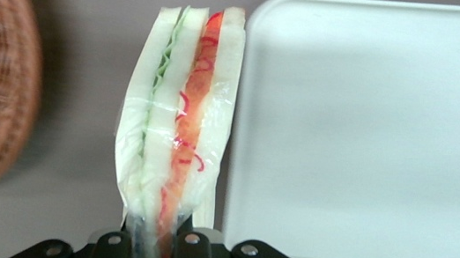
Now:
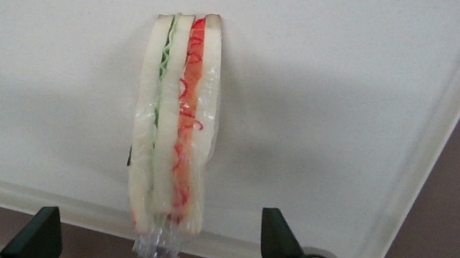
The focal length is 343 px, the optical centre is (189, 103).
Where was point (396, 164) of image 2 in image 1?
out of view
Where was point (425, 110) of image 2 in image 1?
out of view
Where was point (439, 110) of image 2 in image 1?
out of view
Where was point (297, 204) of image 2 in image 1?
out of view
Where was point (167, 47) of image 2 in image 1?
moved
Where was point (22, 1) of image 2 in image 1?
[291, 103]
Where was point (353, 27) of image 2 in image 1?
out of view
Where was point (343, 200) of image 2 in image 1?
out of view
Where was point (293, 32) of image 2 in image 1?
out of view
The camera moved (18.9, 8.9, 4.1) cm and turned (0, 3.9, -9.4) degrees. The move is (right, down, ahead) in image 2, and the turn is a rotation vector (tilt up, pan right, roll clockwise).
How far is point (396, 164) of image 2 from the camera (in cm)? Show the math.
Match in image 1: out of view, so can't triangulate
Estimated depth ≈ 27.2 cm
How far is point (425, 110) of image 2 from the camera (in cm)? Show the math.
Match in image 1: out of view, so can't triangulate
Estimated depth ≈ 25.8 cm
